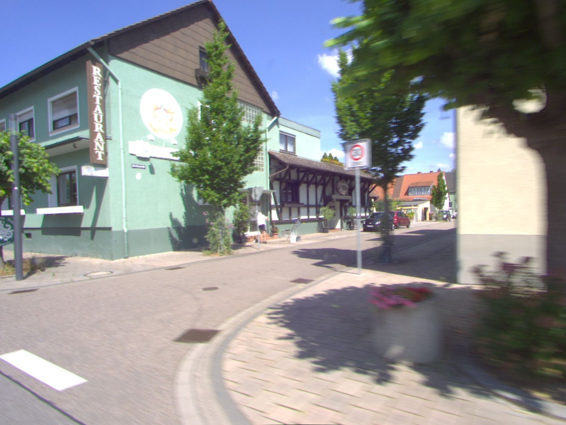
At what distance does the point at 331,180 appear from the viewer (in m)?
27.3

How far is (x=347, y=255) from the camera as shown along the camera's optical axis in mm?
12824

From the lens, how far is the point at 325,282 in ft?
26.2

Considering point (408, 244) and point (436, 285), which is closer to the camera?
point (436, 285)

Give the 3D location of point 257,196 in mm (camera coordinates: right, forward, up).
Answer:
(-1126, 15656, 673)

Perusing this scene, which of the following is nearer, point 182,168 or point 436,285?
point 436,285

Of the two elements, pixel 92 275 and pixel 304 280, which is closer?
pixel 304 280

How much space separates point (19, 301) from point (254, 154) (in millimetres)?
9526

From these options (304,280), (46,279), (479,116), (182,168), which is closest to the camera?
(479,116)

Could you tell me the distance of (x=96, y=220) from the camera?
13.9 m

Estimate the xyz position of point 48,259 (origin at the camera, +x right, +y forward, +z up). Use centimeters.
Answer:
(-926, 1424, -180)

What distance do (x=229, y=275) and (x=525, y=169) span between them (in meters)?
6.97

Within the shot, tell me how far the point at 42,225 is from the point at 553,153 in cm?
1938

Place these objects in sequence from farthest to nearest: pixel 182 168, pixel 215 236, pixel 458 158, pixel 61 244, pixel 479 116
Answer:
pixel 61 244 > pixel 215 236 > pixel 182 168 > pixel 458 158 > pixel 479 116

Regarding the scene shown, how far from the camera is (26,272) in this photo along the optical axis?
11191 mm

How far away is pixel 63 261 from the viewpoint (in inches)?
534

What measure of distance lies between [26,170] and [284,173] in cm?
1412

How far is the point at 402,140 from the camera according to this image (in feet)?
34.0

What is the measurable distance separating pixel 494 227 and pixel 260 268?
6276 mm

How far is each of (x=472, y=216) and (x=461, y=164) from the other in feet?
3.14

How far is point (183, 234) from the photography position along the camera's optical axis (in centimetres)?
1580

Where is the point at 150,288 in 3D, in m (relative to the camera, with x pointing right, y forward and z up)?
(-2.94, 7.89, -1.63)

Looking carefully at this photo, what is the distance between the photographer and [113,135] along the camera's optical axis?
13401 mm
